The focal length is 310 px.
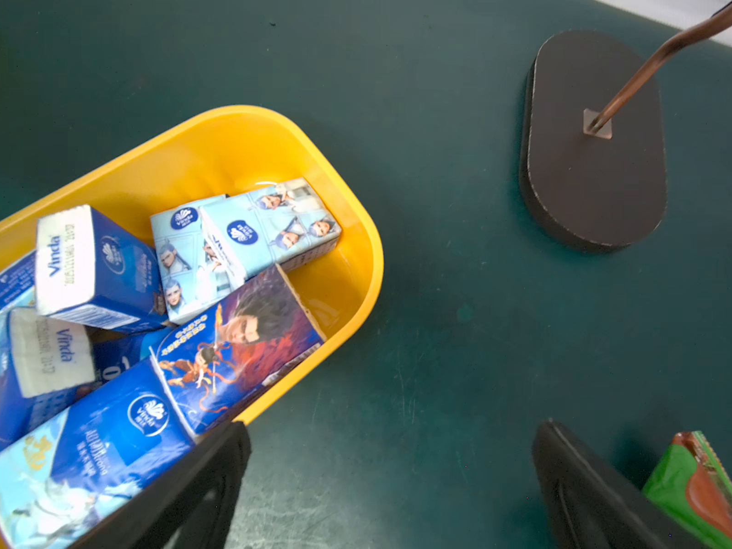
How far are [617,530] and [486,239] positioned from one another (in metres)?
0.219

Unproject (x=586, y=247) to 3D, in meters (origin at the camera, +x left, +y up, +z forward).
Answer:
(-0.185, 0.021, 0.249)

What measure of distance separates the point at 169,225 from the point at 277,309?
0.106m

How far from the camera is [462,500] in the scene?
0.654ft

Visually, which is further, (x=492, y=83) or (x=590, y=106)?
(x=492, y=83)

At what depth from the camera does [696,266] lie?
0.256 m

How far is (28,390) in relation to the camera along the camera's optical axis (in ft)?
0.519

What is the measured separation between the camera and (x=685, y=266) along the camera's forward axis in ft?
0.838

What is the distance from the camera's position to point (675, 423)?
0.713 ft

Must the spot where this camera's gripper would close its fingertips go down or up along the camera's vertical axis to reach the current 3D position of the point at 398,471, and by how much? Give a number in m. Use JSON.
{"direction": "down", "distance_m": 0.072}

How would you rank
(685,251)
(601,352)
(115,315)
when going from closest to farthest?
(115,315) < (601,352) < (685,251)

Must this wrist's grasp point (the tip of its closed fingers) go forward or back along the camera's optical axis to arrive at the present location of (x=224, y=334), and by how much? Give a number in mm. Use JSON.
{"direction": "forward", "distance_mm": 79}

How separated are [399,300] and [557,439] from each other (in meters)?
0.159

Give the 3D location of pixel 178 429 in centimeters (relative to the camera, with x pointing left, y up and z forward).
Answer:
(9.5, -7.3, 16.1)

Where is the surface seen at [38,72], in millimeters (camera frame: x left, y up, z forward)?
(306, 176, 300)

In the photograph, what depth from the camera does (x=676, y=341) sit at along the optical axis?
23.5 cm

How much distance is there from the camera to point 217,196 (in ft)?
0.763

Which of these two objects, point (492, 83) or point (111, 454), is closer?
point (111, 454)

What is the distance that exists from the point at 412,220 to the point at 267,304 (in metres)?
0.140

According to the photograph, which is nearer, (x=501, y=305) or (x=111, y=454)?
(x=111, y=454)

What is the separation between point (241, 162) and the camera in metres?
0.243

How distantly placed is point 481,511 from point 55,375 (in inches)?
10.15

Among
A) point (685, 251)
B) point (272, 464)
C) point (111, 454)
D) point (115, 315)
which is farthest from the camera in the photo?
point (685, 251)

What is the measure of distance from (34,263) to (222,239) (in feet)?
0.295

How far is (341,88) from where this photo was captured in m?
0.304

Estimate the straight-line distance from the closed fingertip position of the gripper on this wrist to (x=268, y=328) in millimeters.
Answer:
101

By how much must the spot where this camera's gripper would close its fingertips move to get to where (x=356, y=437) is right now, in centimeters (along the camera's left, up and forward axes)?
(1.1, -5.2, 11.3)
